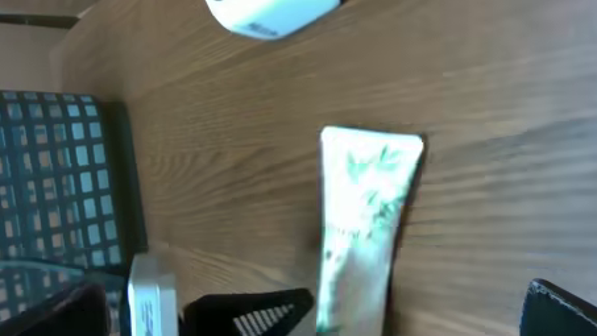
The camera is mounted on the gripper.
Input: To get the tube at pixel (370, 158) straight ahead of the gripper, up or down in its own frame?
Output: down
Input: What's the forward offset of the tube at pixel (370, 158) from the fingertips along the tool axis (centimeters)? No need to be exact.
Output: 19 cm
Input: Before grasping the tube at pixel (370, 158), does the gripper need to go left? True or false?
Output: false
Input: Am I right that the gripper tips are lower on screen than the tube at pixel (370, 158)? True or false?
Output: true
